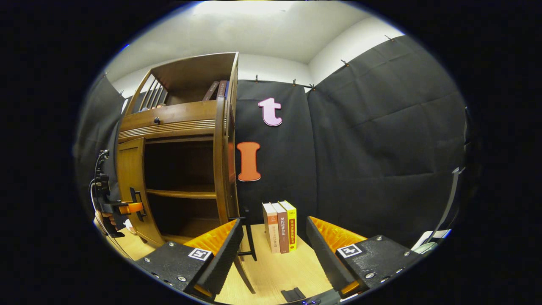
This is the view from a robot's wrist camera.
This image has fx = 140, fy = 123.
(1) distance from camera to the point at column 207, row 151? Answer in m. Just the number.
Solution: 0.782
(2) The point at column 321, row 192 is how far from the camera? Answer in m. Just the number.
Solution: 1.033
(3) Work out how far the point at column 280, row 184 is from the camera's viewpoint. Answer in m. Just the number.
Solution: 1.012
